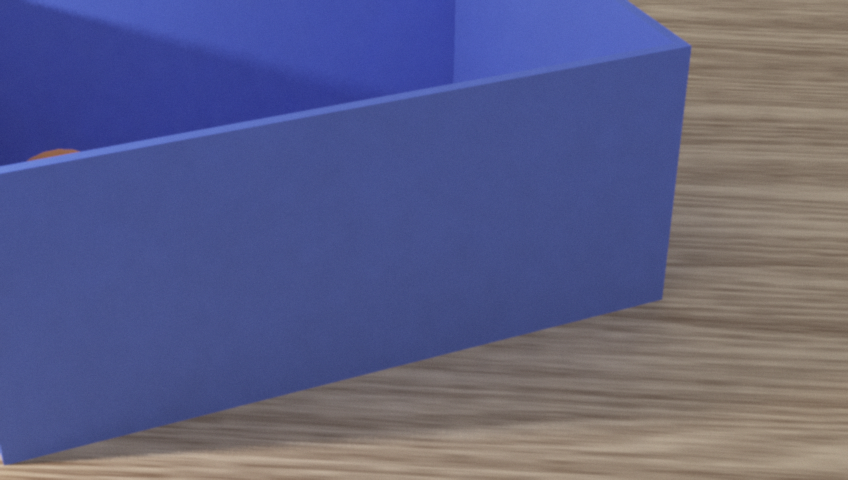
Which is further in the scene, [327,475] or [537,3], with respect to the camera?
[537,3]

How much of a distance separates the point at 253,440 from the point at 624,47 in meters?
0.317

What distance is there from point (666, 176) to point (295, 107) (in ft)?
1.071

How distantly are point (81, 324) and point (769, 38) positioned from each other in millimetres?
715

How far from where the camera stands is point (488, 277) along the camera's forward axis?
84.7cm

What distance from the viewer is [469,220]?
821 millimetres

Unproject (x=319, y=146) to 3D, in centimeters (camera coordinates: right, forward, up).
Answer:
(-5.3, 75.7, 4.8)

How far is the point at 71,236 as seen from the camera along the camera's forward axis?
724 mm

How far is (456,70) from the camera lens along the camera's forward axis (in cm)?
111.9

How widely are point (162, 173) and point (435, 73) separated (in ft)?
1.393

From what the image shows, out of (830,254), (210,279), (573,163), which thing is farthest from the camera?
(830,254)

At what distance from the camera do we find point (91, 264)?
0.736 m

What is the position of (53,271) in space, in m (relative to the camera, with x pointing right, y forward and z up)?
(-0.182, 0.730, -0.015)

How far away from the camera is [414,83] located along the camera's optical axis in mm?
1115

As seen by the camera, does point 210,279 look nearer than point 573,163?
Yes

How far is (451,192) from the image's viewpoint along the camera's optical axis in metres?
0.806

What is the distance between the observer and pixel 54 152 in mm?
909

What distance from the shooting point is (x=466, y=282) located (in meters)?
0.842

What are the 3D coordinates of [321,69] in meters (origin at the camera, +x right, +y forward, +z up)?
(-0.074, 1.076, 0.124)

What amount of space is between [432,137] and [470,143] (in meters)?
0.024

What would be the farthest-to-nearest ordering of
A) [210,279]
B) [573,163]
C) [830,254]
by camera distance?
1. [830,254]
2. [573,163]
3. [210,279]

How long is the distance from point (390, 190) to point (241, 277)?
91 millimetres
